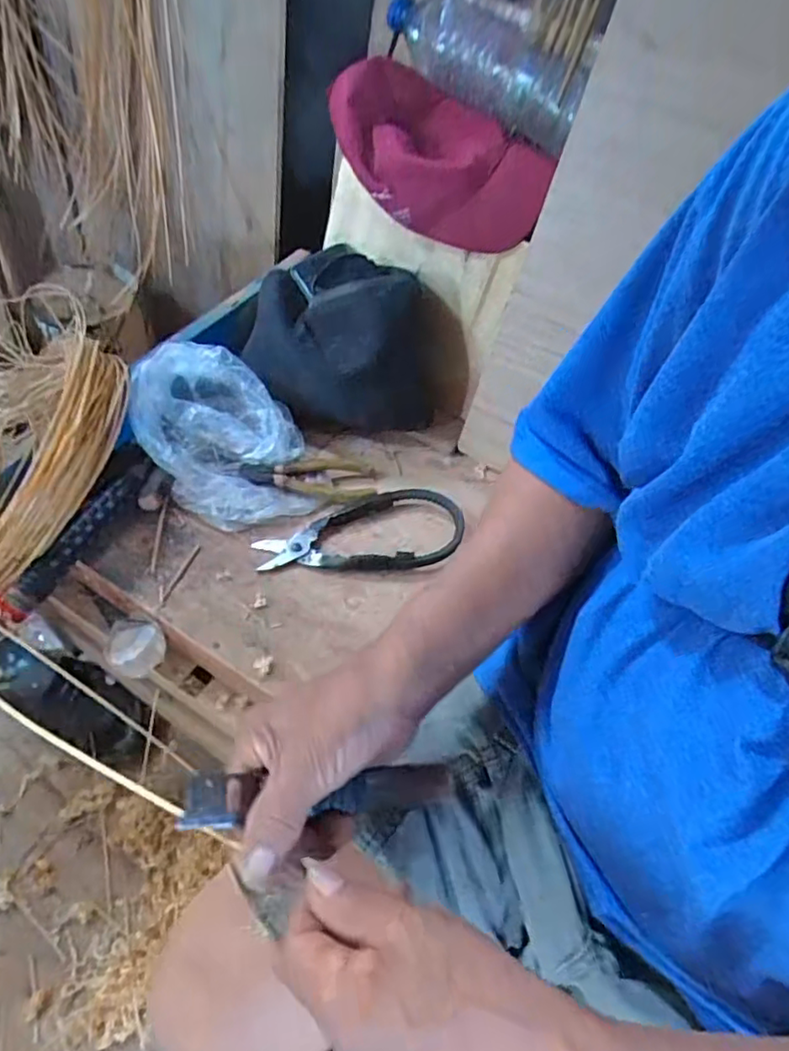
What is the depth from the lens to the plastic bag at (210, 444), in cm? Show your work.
Opposite edges: (157, 346), (275, 520)
Actual size parallel to the image plane ~ 22.3 cm
Size in pixels = sqrt((275 - 157)**2 + (520 - 346)**2) = 210 px
Focal length ~ 610 px
Depth = focal length * actual size / size in pixels = 610 * 22.3 / 210 = 64.8 cm
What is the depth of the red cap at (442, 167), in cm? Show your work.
Opposite edges: (327, 99), (535, 227)
Actual size parallel to the image plane ~ 26.6 cm
Size in pixels = sqrt((535 - 327)**2 + (227 - 99)**2) = 244 px
Depth = focal length * actual size / size in pixels = 610 * 26.6 / 244 = 66.5 cm
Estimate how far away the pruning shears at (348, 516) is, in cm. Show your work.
Opposite edges: (252, 544), (460, 544)
Actual size parallel to the image plane ~ 22.3 cm
Size in pixels = 460 - 252 = 208 px
Depth = focal length * actual size / size in pixels = 610 * 22.3 / 208 = 65.4 cm
